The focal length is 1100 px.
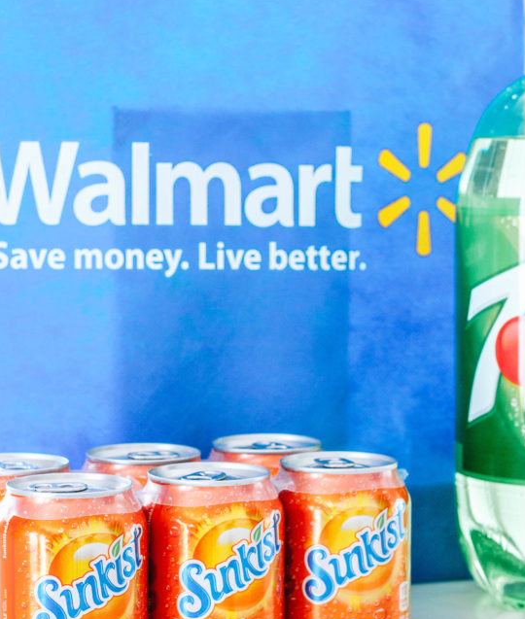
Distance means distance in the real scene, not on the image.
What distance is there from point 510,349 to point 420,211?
16 cm

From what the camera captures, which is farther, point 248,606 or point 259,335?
point 259,335

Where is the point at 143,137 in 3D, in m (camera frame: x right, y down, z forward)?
(-0.09, -0.13, 0.80)

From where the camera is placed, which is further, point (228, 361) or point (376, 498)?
point (228, 361)

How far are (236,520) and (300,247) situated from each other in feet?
0.89

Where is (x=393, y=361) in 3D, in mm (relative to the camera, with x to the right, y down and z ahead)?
(101, 40, 854)

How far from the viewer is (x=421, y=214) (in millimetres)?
850

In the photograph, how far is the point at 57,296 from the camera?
2.63 feet

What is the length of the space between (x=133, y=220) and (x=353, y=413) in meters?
0.22

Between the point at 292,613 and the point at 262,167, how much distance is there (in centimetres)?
33

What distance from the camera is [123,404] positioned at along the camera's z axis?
0.82 meters

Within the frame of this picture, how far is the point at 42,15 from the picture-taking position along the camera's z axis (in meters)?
0.79

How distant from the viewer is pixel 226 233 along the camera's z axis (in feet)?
2.69

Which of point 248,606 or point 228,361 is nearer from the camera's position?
point 248,606

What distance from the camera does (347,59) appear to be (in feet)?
2.72

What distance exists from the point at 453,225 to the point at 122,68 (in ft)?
0.92

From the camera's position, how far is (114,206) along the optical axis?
2.64 feet

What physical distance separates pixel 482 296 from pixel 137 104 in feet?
0.93

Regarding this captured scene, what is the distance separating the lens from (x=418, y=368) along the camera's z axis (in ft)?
2.82

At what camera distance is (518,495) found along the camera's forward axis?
787 mm

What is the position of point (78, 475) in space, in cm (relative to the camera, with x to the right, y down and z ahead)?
(-11, 10, 65)
